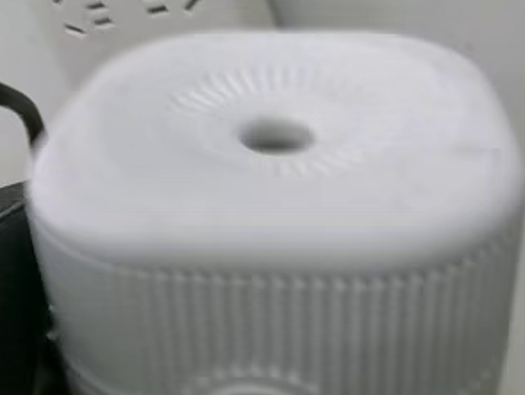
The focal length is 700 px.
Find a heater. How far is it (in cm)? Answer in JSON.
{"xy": [279, 227], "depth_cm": 6.6}
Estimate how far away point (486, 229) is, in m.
0.07
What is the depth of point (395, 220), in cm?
6.6
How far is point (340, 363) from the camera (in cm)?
6.6
